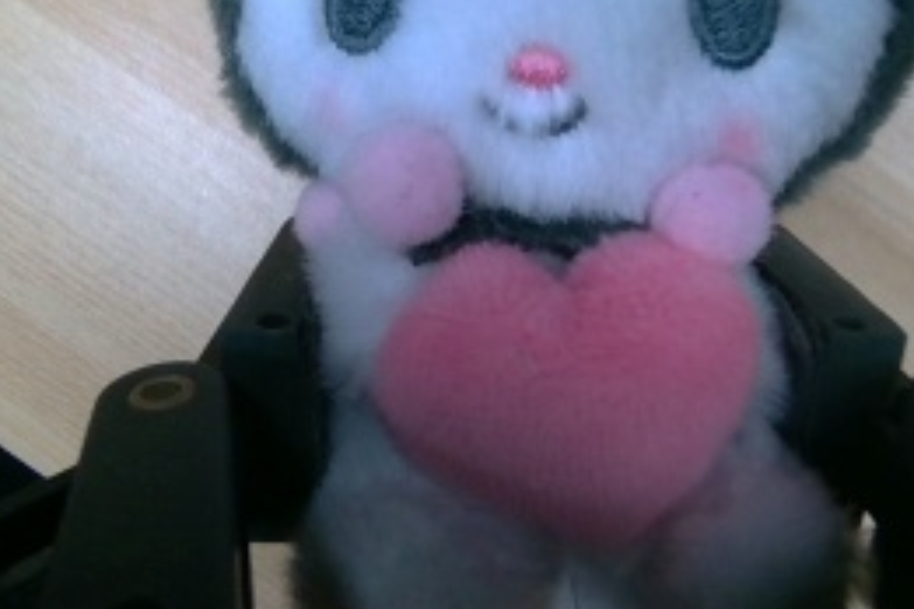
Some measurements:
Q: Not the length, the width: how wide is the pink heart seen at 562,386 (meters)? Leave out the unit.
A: 0.032
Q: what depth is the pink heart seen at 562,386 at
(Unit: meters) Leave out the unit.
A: 0.070
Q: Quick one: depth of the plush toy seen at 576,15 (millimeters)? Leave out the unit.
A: 70
